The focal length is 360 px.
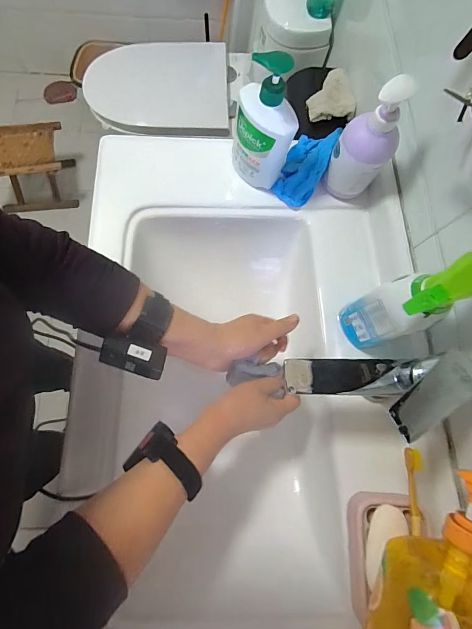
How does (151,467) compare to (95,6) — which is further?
(95,6)

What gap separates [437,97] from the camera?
0.492 metres

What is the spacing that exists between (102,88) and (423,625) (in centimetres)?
148.9

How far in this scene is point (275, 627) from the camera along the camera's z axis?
0.455m

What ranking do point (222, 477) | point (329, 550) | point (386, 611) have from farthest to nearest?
point (222, 477) > point (329, 550) > point (386, 611)

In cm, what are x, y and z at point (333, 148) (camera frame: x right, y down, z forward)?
(14.4, -25.7, 53.1)

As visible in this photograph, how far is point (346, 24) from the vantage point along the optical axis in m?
0.778

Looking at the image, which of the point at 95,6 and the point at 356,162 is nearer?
the point at 356,162

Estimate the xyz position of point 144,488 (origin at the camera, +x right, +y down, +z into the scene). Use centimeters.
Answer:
(-9.4, 16.9, 37.3)

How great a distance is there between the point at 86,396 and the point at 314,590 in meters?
0.377

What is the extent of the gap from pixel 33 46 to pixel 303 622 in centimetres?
199.3

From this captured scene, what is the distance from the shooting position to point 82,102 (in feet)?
4.844

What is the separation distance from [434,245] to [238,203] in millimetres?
289

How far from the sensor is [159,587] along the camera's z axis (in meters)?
0.478

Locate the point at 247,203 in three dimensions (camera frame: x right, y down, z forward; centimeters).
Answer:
(1.7, -18.8, 57.6)

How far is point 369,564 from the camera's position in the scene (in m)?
0.449

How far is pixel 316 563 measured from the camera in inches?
20.37

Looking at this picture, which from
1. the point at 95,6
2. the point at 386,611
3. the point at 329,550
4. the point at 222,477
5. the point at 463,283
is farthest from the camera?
the point at 95,6

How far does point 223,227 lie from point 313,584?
502mm

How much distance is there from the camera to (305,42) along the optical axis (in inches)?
30.91

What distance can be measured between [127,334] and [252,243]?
0.306 m

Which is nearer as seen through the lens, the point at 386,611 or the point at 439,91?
the point at 386,611

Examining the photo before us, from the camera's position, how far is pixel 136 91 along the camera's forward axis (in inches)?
46.96
